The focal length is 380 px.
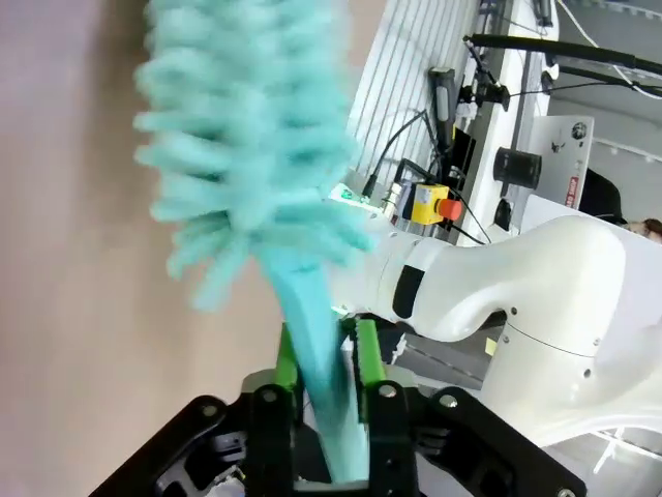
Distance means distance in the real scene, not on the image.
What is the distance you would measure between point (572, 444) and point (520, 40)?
303.5 cm

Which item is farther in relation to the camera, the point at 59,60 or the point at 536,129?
the point at 536,129

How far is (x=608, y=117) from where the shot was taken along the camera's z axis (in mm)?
1950

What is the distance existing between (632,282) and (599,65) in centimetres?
236.1

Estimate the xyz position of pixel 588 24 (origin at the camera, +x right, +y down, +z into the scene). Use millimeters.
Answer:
(1926, -1732, 1968)

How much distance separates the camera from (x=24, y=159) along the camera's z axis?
131 millimetres

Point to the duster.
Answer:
[259,156]

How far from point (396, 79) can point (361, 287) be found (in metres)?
0.37

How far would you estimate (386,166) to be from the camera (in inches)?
24.52

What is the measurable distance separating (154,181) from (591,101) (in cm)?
281.3

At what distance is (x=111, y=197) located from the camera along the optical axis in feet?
0.58

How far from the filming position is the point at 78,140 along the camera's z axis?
0.496 feet

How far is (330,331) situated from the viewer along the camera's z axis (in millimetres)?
117

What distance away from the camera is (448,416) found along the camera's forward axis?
94 millimetres

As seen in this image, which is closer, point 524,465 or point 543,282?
point 524,465

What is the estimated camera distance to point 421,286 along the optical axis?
0.38 meters

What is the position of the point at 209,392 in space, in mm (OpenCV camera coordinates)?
(-98, 110, 274)
